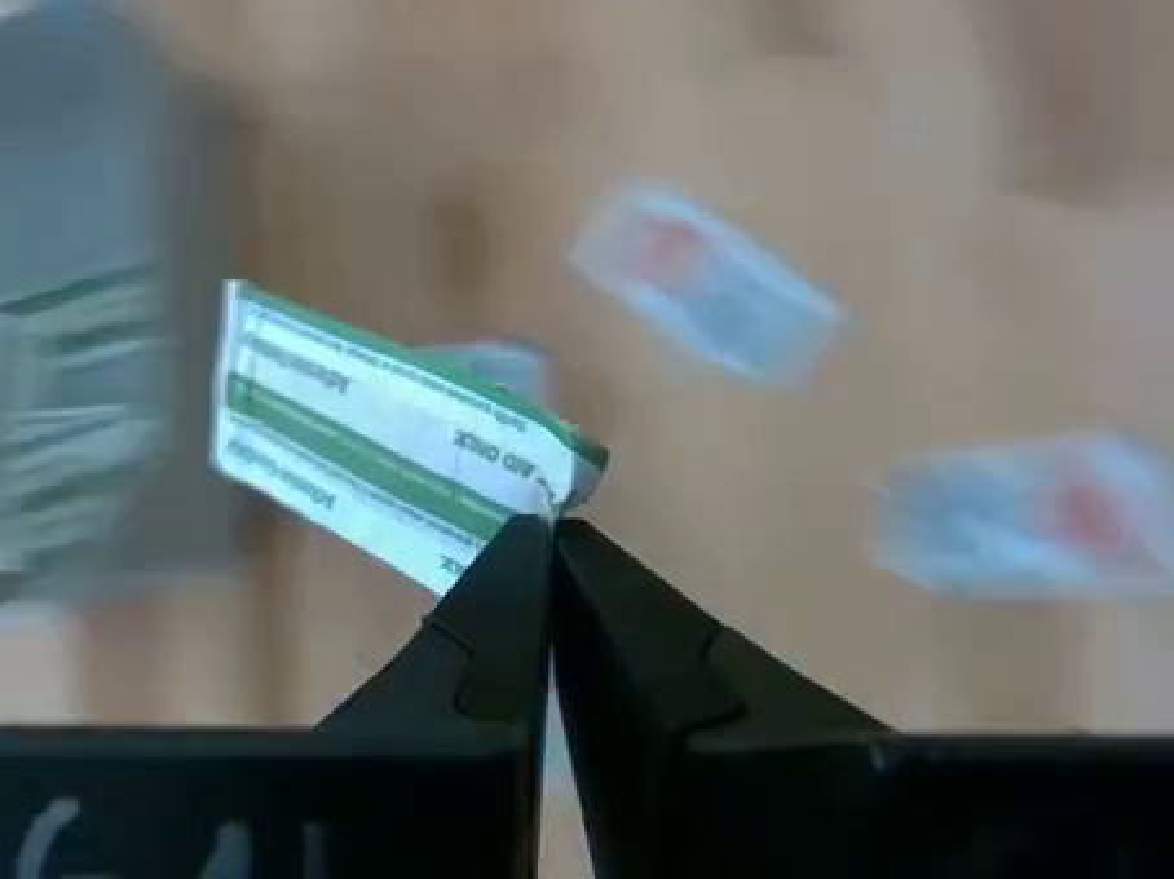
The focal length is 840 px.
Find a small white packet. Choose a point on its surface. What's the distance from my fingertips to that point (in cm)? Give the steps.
Where the fingertips would meet: pixel (559, 565), depth ≈ 11.0 cm
Small white packet: pixel (1040, 518), depth ≈ 20.1 cm
Forward = object depth - fingertip depth = 20.1 - 11.0 = 9.1 cm
Right of the fingertips ≈ 12.5 cm
Down from the fingertips ≈ 0.5 cm
Total distance = sqrt(forward^2 + right^2 + down^2) = sqrt(9.1^2 + 12.5^2 + 0.5^2) = 15.5 cm
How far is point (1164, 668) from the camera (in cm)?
18.9
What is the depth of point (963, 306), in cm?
21.3
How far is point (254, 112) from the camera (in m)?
0.291
